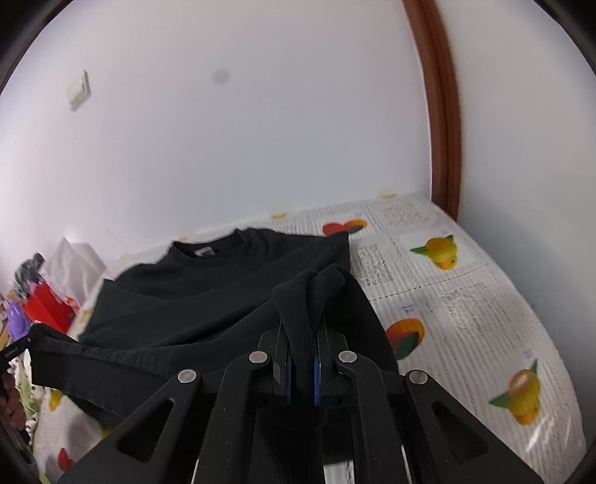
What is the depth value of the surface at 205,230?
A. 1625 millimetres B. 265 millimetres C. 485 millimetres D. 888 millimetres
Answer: C. 485 millimetres
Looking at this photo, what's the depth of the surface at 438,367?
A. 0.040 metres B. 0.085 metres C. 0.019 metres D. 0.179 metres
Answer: D. 0.179 metres
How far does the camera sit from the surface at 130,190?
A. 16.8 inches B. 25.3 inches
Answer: A. 16.8 inches
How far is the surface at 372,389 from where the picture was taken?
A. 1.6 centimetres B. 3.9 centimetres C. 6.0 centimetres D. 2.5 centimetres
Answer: C. 6.0 centimetres
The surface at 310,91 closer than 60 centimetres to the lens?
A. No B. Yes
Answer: B. Yes
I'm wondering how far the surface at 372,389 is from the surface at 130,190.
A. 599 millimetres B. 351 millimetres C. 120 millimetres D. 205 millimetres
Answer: A. 599 millimetres
